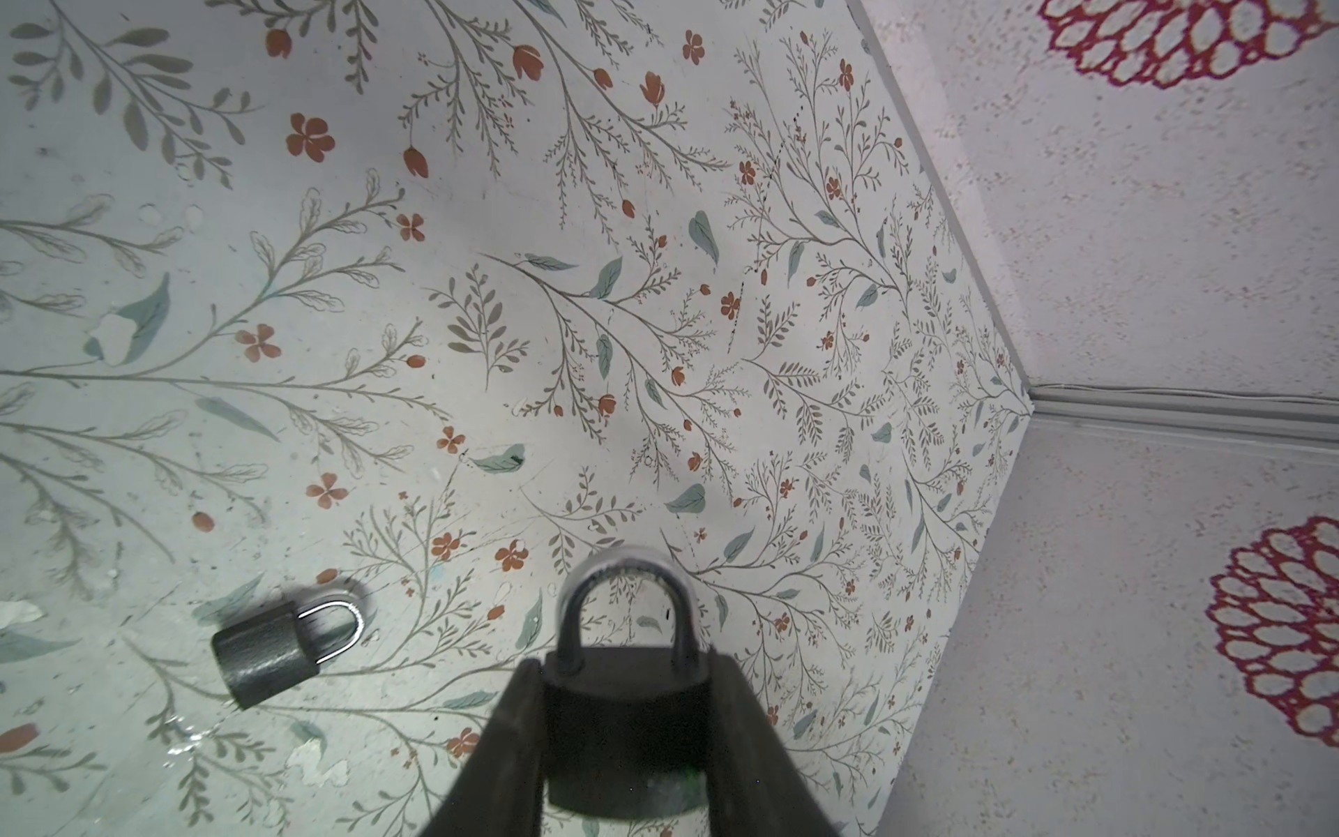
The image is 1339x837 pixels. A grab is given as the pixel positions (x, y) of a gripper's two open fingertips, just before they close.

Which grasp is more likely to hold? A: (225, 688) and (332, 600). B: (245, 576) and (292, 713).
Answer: B

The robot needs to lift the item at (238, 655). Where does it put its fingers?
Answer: [[275, 576], [318, 691]]

